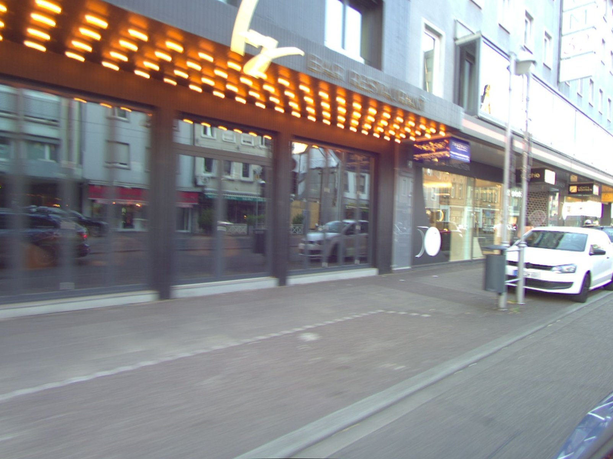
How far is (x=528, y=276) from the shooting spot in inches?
309

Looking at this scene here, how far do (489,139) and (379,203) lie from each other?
128 inches

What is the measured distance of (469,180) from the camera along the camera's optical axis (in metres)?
13.3

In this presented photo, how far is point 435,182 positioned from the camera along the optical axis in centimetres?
1683

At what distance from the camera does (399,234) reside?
10.3 m

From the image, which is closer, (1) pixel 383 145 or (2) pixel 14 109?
(2) pixel 14 109

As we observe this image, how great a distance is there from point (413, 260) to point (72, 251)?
8.48m

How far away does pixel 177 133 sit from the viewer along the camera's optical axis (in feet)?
20.0

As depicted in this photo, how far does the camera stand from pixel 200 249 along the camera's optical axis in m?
7.59

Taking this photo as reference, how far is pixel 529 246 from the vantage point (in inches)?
329

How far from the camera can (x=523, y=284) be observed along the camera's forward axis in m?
7.24

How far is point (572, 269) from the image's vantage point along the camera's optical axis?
7.50m

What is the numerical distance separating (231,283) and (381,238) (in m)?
4.47

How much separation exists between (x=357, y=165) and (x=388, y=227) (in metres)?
1.84

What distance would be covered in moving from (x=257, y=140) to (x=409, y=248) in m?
5.30

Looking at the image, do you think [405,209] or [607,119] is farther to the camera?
[607,119]

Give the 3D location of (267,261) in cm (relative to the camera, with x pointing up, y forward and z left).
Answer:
(-61, 766, 78)

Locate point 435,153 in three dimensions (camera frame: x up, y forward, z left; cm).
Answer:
(182, 951, -318)

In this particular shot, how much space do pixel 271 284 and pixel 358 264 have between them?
2807 millimetres

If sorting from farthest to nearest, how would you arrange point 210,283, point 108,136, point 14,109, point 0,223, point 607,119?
1. point 607,119
2. point 0,223
3. point 210,283
4. point 108,136
5. point 14,109

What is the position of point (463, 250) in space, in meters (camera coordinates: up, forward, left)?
(-0.71, 13.53, -5.50)

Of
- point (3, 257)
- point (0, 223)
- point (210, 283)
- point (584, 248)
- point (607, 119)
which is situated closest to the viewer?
point (210, 283)

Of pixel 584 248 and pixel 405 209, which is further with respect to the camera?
pixel 405 209
